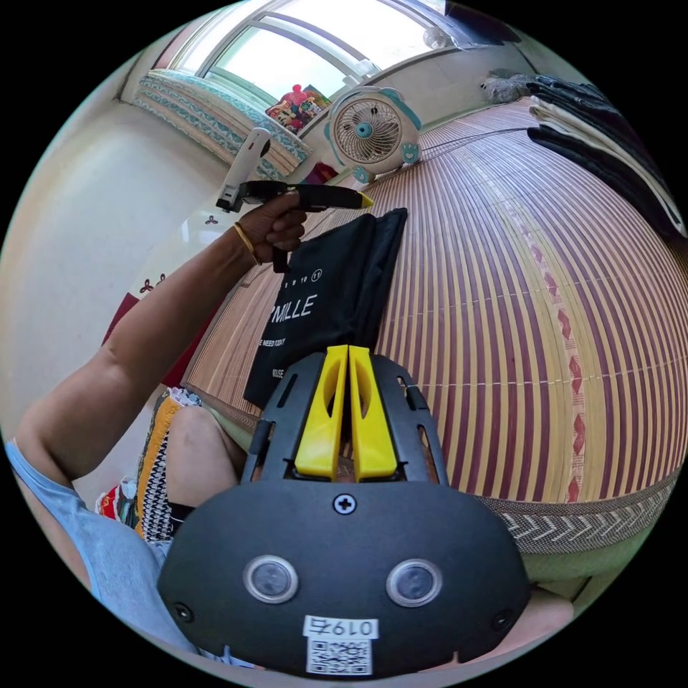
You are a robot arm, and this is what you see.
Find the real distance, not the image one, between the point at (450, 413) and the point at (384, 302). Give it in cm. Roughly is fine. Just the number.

23

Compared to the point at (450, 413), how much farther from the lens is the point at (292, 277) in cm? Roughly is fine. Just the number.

40

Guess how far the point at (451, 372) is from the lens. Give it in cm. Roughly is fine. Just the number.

23

